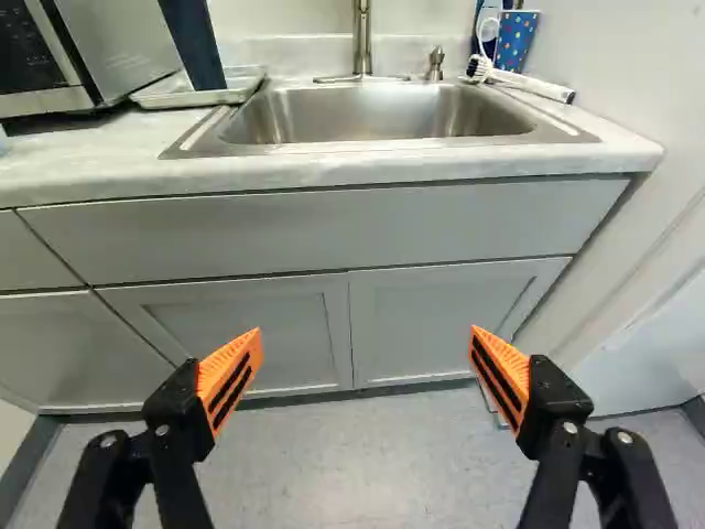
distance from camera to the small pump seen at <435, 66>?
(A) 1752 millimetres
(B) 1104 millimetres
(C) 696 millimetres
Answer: C
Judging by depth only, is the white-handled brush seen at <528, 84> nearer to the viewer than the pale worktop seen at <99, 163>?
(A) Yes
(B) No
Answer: B
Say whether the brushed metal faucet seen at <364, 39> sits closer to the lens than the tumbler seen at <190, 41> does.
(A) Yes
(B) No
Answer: B
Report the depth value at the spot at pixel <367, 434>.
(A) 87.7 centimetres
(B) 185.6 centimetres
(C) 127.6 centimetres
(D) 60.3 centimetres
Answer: A
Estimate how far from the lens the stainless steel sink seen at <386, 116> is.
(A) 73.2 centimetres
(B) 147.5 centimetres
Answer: A
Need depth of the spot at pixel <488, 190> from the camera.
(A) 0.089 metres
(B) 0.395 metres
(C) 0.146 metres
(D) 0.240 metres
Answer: B
